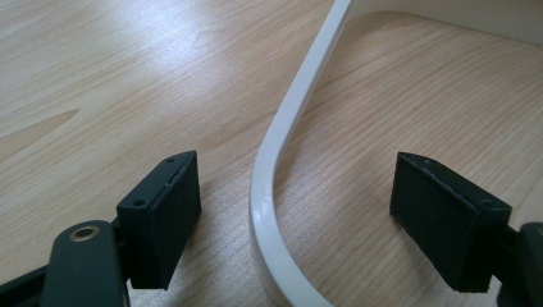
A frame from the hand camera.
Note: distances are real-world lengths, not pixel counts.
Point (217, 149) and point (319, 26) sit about 9.4 cm from each other.
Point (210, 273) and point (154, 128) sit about 6.6 cm from each other.
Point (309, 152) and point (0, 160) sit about 12.8 cm from each other.
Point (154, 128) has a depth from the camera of 12.2 cm.
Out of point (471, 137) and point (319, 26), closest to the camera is point (471, 137).
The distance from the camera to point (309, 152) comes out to 11.6 cm.
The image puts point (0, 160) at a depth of 11.4 cm.
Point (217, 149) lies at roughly 11.7 cm from the camera.
